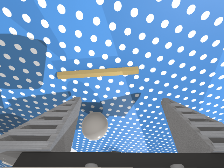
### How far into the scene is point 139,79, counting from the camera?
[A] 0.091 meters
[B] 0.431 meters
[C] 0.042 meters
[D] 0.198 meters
A

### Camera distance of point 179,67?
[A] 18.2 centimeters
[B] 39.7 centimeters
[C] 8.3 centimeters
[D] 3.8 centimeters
C

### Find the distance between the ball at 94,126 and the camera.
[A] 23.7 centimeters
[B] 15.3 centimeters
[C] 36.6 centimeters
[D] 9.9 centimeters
D

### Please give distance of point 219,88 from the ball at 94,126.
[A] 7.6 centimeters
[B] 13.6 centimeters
B

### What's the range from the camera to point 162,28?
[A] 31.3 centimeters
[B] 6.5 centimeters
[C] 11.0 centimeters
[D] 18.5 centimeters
B

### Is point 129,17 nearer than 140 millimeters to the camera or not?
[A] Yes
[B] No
A

